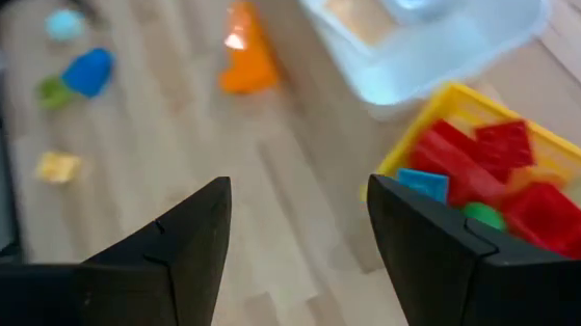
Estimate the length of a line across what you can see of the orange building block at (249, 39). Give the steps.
Actual size ≈ 9.4 cm
Edge pixels: (249, 3), (249, 91)
Apparent size = 91 - 3 = 88 px
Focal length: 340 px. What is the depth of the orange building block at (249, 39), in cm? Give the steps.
Depth = focal length × actual size / apparent size = 340 × 9.4 / 88 = 36.3 cm
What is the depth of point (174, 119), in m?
0.39
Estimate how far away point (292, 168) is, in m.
0.33
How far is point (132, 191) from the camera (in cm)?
38.4
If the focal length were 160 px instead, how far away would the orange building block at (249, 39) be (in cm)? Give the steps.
Depth = focal length × actual size / apparent size = 160 × 9.4 / 88 = 17.1 cm
